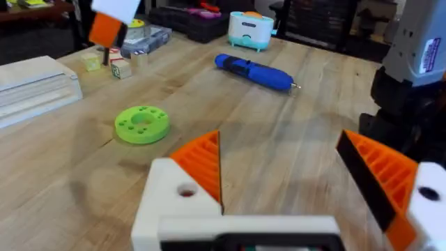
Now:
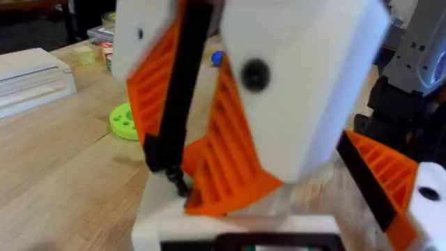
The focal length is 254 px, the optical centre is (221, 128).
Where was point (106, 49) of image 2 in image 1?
[111, 55]
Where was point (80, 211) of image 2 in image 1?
[87, 215]
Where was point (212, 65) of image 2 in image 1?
[215, 67]
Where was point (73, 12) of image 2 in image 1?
[79, 19]
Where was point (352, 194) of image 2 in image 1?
[358, 194]
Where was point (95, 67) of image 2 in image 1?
[101, 73]
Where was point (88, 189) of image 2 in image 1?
[95, 193]
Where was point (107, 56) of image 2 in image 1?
[112, 62]
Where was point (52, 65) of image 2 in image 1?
[59, 72]
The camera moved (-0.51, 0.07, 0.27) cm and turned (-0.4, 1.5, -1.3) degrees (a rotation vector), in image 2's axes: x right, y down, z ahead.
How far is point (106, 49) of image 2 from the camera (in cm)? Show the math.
Same point in image 1: (111, 55)
Lens distortion: small
Without the rotation = (111, 55) rotated by (0.4, -1.5, 1.3) degrees = (105, 50)
Shift in x = 105 − 106 = -1 px, too small to triangulate
Depth by eye ≈ 57.6 cm
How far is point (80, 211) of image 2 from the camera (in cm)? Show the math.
Same point in image 1: (87, 215)
Lens distortion: small
Without the rotation = (87, 215) rotated by (0.4, -1.5, 1.3) degrees = (77, 211)
Shift in x = 77 − 80 = -3 px, too small to triangulate
Depth by eye ≈ 29.6 cm
